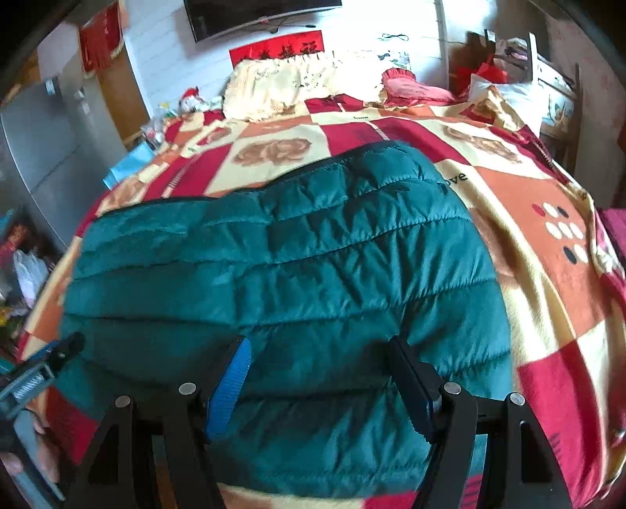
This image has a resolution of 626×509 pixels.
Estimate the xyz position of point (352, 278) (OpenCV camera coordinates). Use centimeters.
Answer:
(2.1, 0.0, 13.7)

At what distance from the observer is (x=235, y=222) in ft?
0.582

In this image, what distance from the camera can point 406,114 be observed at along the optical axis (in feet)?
2.245

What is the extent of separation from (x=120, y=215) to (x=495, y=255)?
43.4cm

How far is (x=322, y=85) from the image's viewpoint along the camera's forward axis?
2.699 ft

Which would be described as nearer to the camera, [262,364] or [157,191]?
[262,364]

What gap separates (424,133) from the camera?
44.2 centimetres

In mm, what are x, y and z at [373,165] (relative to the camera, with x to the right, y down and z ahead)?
(47, -91, 177)

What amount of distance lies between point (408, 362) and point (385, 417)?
0.105 ft

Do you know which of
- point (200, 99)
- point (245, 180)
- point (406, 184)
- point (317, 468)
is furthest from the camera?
point (200, 99)

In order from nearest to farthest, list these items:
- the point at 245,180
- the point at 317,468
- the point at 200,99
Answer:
1. the point at 317,468
2. the point at 245,180
3. the point at 200,99

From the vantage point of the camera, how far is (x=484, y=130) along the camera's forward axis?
472mm

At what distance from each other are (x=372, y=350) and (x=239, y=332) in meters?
0.074

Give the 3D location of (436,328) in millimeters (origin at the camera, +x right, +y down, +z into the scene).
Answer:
(62, 26, 111)

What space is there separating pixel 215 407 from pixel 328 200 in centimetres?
15.6

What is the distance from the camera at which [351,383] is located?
108mm

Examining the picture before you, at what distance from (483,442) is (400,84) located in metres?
1.191

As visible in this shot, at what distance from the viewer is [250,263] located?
15.8cm

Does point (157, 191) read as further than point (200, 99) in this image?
No

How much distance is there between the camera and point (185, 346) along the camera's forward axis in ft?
0.396

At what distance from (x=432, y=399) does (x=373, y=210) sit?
0.400 ft

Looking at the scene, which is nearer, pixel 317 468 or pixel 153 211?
pixel 317 468

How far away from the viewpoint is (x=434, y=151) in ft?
1.212
